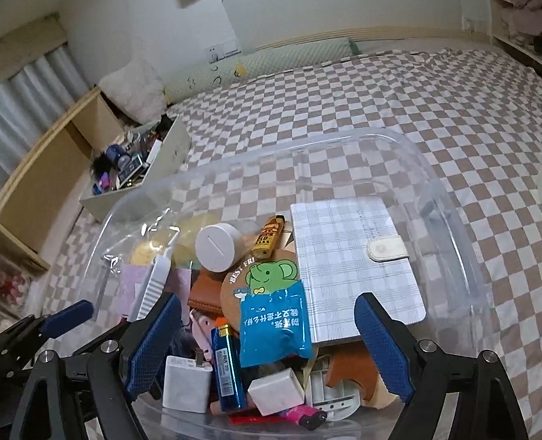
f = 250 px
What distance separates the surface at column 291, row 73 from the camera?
87.3 centimeters

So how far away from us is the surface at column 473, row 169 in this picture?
36.5 centimeters

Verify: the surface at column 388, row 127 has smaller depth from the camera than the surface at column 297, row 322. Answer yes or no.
no

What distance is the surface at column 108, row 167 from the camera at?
56.8 centimeters

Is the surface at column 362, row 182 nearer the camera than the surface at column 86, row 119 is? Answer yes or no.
yes

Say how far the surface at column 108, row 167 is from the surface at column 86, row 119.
59.1 centimeters

